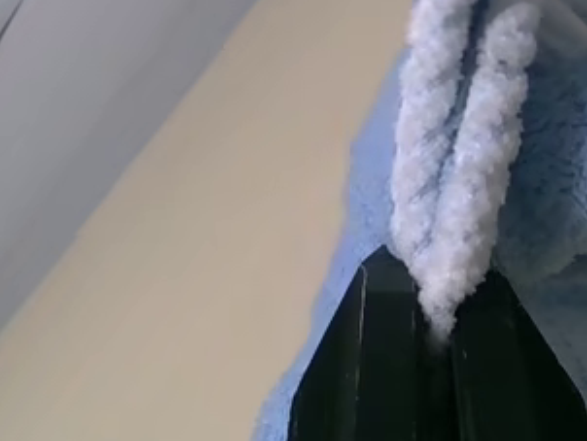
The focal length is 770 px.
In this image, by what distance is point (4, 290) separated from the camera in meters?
1.403

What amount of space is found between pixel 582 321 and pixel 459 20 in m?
0.066

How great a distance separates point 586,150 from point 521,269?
0.022 metres

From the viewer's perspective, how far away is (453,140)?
0.387 feet

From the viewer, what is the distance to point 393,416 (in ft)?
0.281

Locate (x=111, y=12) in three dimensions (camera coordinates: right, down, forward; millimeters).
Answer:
(-263, -302, 1124)

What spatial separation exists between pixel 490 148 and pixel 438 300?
0.024 meters

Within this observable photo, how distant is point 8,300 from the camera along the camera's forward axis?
1.413 meters

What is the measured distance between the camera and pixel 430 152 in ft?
0.384

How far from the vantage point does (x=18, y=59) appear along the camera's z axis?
1.161 metres

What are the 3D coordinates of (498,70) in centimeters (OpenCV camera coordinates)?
(3.2, -2.3, 11.7)

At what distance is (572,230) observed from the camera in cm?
12.1

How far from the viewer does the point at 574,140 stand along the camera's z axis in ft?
0.397

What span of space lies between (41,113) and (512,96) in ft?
3.886

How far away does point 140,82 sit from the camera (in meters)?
1.184

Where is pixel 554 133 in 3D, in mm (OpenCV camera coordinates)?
(43, -14, 124)
